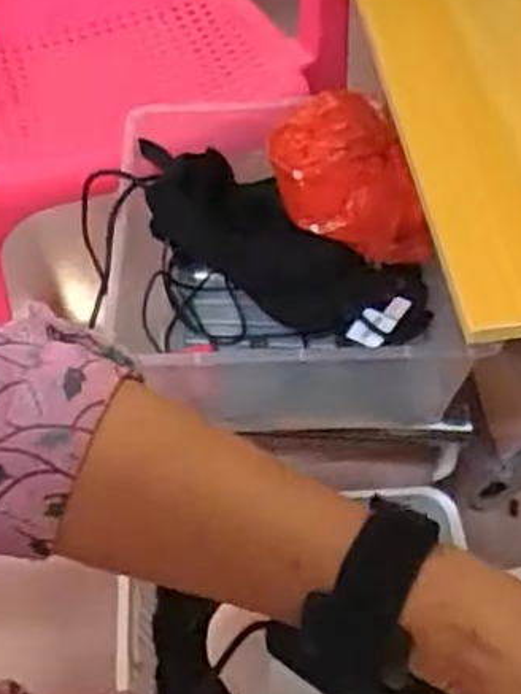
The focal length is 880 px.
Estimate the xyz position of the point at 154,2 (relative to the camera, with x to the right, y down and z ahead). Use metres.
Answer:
(-0.120, -0.393, 0.980)

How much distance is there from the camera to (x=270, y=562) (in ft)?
0.953

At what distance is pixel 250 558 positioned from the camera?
0.960ft

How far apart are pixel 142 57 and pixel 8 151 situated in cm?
22.9

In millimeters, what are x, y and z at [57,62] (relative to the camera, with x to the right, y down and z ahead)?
(-234, -329, 995)

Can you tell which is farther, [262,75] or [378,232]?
[262,75]

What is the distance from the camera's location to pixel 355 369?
670 millimetres

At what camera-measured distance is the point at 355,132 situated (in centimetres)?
75.7

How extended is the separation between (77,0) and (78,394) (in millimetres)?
807

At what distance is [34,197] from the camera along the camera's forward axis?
0.860 metres

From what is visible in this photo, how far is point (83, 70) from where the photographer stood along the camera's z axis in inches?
39.36

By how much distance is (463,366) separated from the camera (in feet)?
2.200

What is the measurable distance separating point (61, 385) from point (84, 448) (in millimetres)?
26

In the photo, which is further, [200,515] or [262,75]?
[262,75]

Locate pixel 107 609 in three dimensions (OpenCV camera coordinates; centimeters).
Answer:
(-15.4, 26.1, 89.7)

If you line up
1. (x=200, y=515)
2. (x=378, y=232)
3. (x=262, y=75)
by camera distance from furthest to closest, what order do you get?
(x=262, y=75) → (x=378, y=232) → (x=200, y=515)

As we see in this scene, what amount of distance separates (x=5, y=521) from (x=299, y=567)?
10.7 centimetres

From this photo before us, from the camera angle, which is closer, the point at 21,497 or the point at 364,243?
the point at 21,497

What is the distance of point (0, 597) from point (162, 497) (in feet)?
2.183

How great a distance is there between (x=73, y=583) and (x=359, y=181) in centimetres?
48.6

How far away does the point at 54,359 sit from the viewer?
318 mm

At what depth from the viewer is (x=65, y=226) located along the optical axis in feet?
2.884

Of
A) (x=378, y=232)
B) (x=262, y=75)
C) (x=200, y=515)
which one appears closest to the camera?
(x=200, y=515)
